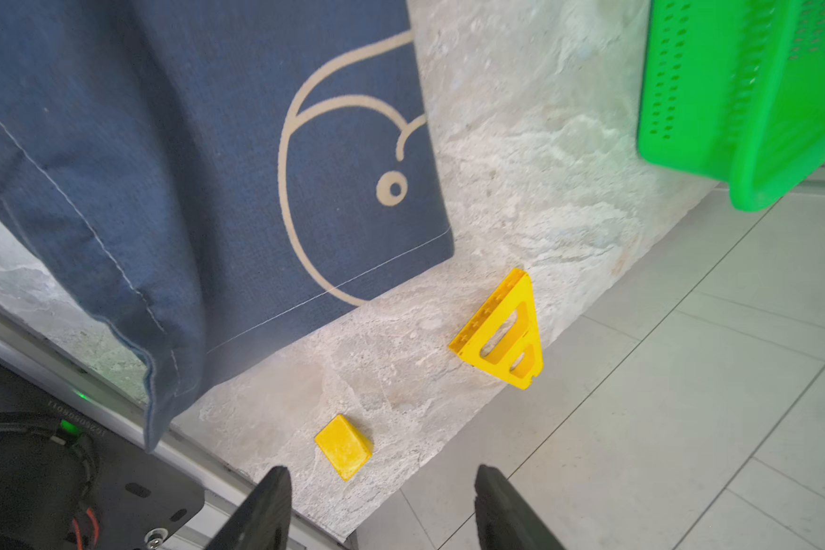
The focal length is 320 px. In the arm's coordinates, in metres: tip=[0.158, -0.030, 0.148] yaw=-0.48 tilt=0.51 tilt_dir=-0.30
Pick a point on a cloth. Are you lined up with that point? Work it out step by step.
Cloth: at (164, 172)
Going straight down, the gripper lands at: (289, 308)
Offset right in the image ~ -0.049 m
Offset up in the image ~ 0.077 m
Image right, in the arm's axes = (cos(yaw), sin(yaw)) = (cos(-0.48), sin(-0.48)) = (0.887, -0.462)
Image up, in the arm's axes = (-sin(yaw), cos(yaw)) = (0.462, 0.887)
Move = offset right * image right + offset up * image up = -0.049 * (0.887, -0.462) + 0.077 * (0.462, 0.887) = (-0.008, 0.091) m
Target = tip + move = (0.158, -0.030) + (-0.008, 0.091) = (0.150, 0.061) m
Distance to move = sqrt((-0.008)**2 + 0.091**2) = 0.091 m
Lined up (within 0.02 m)? 0.091 >= 0.02, so no
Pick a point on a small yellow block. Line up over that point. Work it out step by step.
Small yellow block: at (344, 447)
Going straight down, the gripper lands at: (289, 308)
Offset right in the image ~ 0.033 m
Offset up in the image ~ -0.125 m
Image right, in the arm's axes = (cos(yaw), sin(yaw)) = (cos(-0.48), sin(-0.48)) = (0.887, -0.462)
Image up, in the arm's axes = (-sin(yaw), cos(yaw)) = (0.462, 0.887)
Move = offset right * image right + offset up * image up = 0.033 * (0.887, -0.462) + (-0.125) * (0.462, 0.887) = (-0.028, -0.126) m
Target = tip + move = (0.158, -0.030) + (-0.028, -0.126) = (0.130, -0.156) m
Distance to move = sqrt((-0.028)**2 + (-0.126)**2) = 0.129 m
Lined up to begin with (within 0.02 m)? 0.129 >= 0.02, so no
